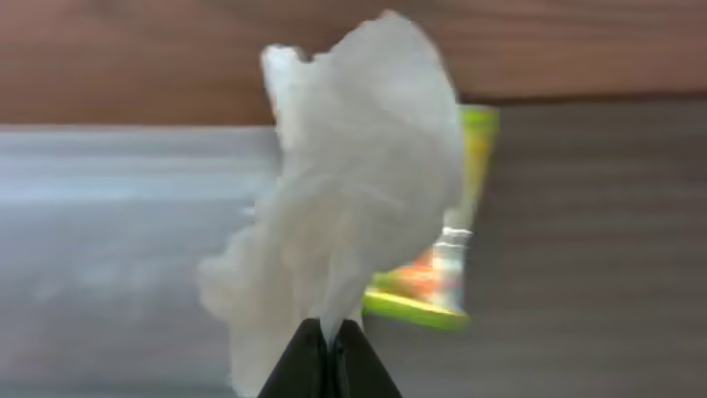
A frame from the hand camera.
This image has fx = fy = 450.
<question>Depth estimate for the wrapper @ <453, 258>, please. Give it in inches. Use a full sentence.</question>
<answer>The depth of the wrapper @ <453, 258> is 10.6 in.</answer>
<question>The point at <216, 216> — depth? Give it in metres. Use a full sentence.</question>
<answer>From the lens, the point at <216, 216> is about 0.270 m away.</answer>
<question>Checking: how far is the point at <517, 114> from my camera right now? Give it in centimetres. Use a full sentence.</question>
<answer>The z-distance from the camera to the point at <517, 114> is 29.2 cm.</answer>
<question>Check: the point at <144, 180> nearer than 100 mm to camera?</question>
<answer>No</answer>
